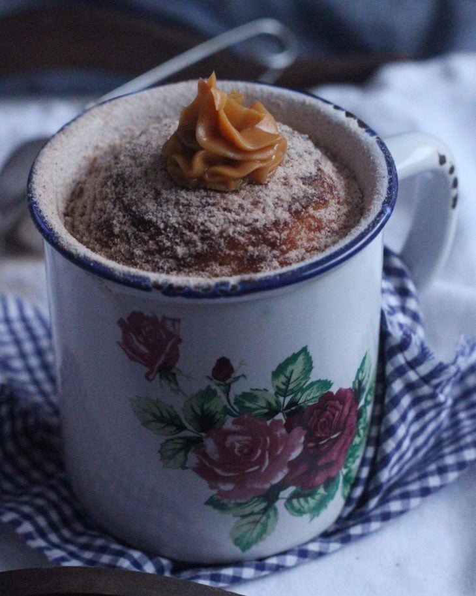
* **the piped caramel rosette z distance from camera (inches):** 12.0
* **distance to the spot at (439, 452) minus distance to the blue rim of mug at pixel (235, 281) (inches):** 3.4
* **the white enamel mug at pixel (224, 350) to the blue rim of mug at pixel (235, 281) dist (inches):** 0.8
* **viewer distance to the spot at (57, 469) (inches):** 14.6
